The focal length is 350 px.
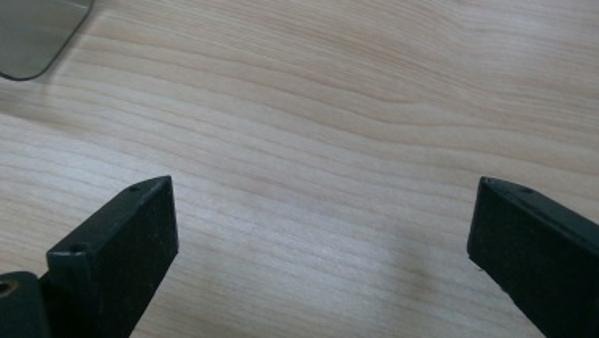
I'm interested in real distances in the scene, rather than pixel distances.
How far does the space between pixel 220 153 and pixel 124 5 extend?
0.091 meters

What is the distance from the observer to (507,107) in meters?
0.143

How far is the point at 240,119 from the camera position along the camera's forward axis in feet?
0.449

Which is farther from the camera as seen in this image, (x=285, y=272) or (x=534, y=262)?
(x=285, y=272)

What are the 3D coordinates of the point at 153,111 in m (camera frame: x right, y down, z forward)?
(-0.059, -0.023, 0.137)

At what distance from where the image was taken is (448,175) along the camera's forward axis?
0.428 feet

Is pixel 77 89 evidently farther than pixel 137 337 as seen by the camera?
Yes

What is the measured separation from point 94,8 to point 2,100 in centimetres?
5.7

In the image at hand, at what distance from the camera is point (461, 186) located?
0.422 feet

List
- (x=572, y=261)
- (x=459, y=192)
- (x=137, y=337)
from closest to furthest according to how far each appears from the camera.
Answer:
(x=572, y=261), (x=137, y=337), (x=459, y=192)

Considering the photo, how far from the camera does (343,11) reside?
0.160 m

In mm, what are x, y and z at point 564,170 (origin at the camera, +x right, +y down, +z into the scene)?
(101, 1, 133)

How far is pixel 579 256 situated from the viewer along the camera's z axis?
6.3cm

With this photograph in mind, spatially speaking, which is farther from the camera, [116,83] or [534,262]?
[116,83]

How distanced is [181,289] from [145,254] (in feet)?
0.141

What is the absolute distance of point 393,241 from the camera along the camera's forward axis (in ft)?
0.394

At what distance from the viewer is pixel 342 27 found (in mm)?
156

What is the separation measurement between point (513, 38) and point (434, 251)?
108mm

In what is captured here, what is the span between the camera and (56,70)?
0.470 ft

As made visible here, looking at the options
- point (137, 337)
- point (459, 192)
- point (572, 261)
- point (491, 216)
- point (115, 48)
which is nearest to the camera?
point (572, 261)

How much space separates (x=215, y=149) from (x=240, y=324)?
0.205 ft

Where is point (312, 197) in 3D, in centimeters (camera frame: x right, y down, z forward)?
(0.5, 1.0, 12.5)

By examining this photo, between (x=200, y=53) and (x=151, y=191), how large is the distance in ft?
0.294
